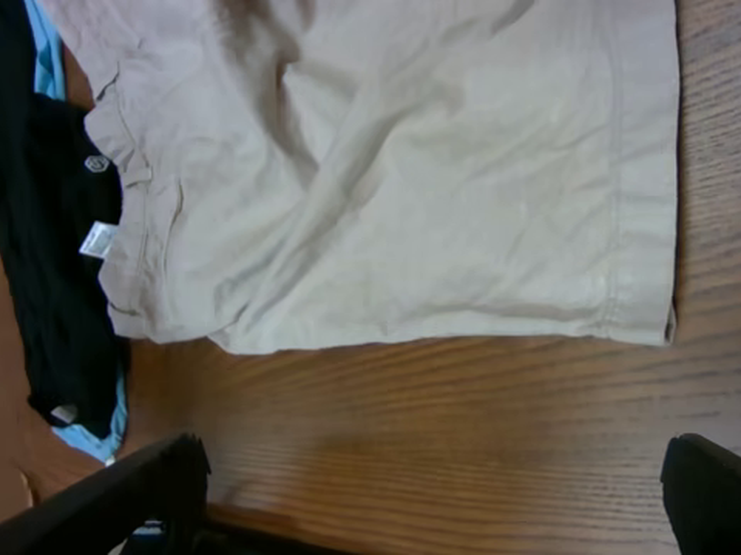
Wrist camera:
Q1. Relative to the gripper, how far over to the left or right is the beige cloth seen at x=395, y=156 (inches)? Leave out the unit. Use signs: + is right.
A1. -1.0

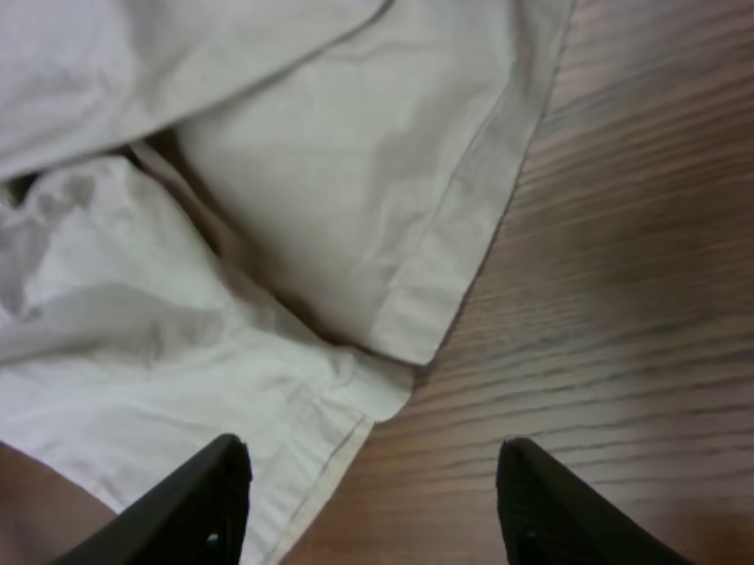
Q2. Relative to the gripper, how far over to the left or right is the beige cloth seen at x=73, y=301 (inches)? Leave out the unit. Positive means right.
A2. -7.0

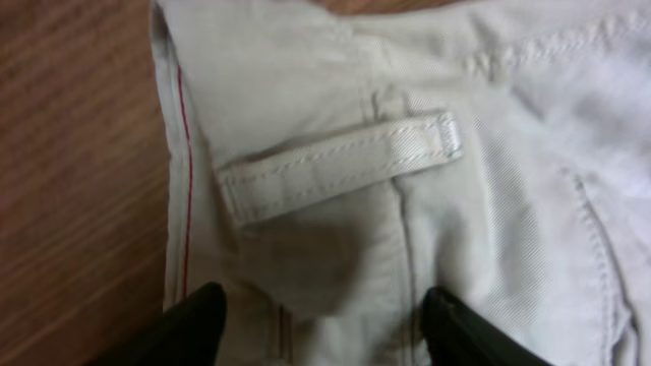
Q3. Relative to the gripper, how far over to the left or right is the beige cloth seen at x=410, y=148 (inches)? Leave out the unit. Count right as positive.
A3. 0.9

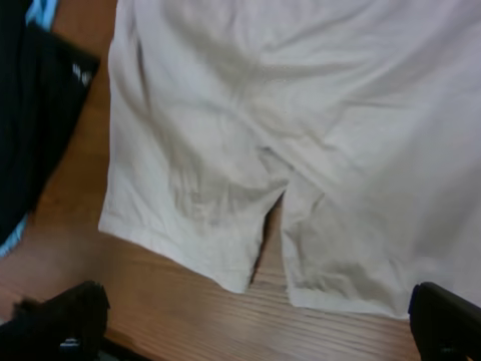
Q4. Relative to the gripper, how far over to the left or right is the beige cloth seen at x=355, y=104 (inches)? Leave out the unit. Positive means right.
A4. 4.4

